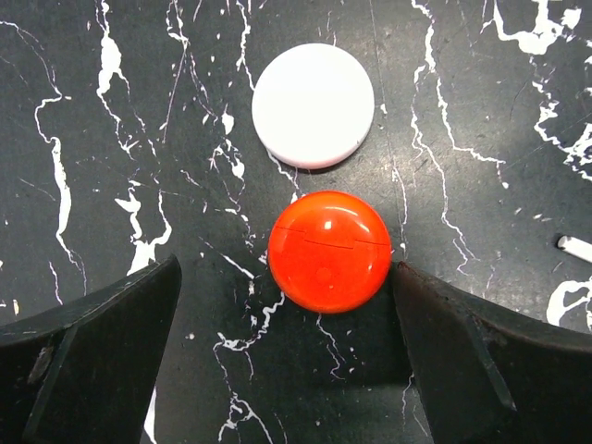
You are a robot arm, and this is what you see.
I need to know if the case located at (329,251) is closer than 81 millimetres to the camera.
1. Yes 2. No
2.
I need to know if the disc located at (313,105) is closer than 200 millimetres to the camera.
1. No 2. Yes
2.
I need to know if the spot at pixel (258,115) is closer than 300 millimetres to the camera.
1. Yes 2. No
1.
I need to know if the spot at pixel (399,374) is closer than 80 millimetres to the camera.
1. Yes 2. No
2.
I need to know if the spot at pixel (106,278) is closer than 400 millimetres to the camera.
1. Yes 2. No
1.
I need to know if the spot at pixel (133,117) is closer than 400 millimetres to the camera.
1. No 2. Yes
2.
